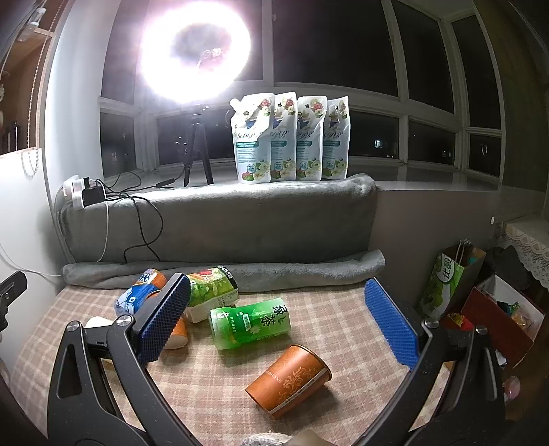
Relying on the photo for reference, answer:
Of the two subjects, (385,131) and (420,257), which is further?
(385,131)

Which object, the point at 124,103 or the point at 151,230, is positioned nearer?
the point at 151,230

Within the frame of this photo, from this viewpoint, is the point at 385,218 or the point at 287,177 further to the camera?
the point at 287,177

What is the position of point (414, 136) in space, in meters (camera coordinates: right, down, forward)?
(0.976, -0.565, 1.180)

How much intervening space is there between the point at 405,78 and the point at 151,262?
168.1cm

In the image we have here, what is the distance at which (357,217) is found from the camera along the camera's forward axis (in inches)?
17.31

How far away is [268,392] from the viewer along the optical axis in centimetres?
16.5

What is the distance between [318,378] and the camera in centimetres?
18.3

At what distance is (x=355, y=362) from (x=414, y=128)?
1507mm

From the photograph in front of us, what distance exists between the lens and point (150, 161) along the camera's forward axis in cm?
103.8

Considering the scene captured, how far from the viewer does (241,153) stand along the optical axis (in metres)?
0.503

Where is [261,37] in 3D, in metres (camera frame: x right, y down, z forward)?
(-0.079, -1.023, 0.885)

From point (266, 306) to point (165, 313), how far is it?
0.791 feet

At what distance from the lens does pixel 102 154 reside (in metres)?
0.680

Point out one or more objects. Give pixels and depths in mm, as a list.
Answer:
- checked desk [213, 388]: 208 mm
- orange cup [290, 379]: 177 mm
- green bottle [250, 323]: 273 mm

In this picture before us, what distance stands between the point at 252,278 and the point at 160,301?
337mm

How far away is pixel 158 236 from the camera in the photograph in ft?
1.305

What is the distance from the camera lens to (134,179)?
2.393ft
